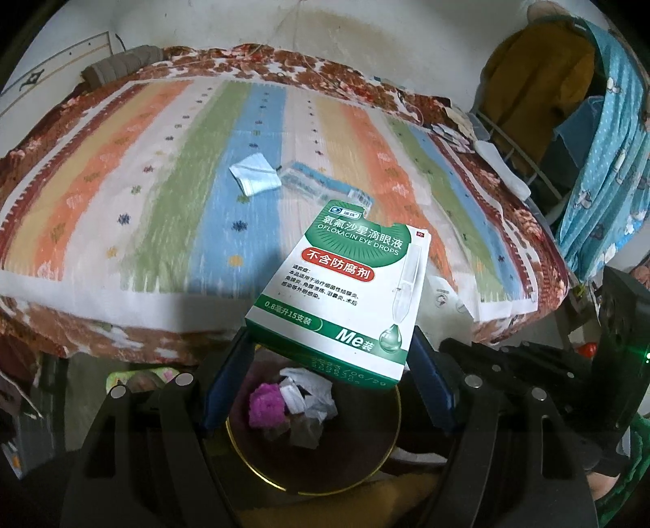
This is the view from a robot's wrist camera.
Which is nearer to the camera, would you say: pixel (311, 271) or pixel (516, 115)? Answer in a sentence.
Answer: Between pixel (516, 115) and pixel (311, 271), the nearer to the camera turns out to be pixel (311, 271).
What's the depth of pixel (260, 269) in this frame? Tell me briefly.
Answer: Pixel (260, 269) appears at a camera distance of 0.307 m.
0.2 m — is pixel (383, 345) closer than that to the camera? Answer yes or no.
Answer: yes
closer one? pixel (387, 435) / pixel (347, 358)
Answer in a sentence.
Answer: In this photo, of pixel (387, 435) and pixel (347, 358), the one closer to the camera is pixel (347, 358).
Depth reading at pixel (299, 440)? Tell me briefly.
Answer: Pixel (299, 440) sits 0.425 m from the camera.
I need the actual distance from pixel (347, 358) to pixel (516, 115), not the on-screen one. Tell me briefly.
Answer: The distance separating pixel (347, 358) and pixel (516, 115) is roughly 1.479 m.
If I drew a straight line from pixel (383, 345) to pixel (260, 269), how long would it be? Tell me briefly.
Answer: The distance from pixel (383, 345) to pixel (260, 269) is 0.238 m.
